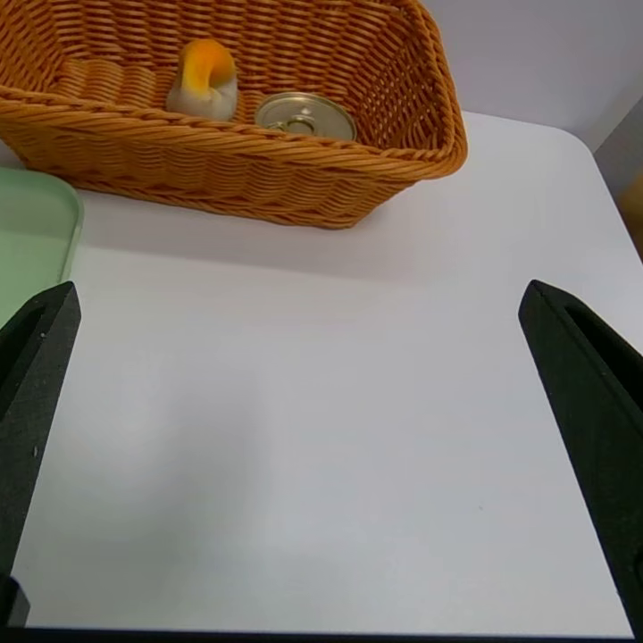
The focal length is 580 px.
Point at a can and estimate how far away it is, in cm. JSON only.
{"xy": [296, 112], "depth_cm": 38.0}
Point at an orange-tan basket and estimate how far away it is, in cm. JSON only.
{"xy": [54, 65], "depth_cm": 41.4}
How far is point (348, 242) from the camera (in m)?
0.39
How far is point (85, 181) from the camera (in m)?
0.37
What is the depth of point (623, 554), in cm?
8.9
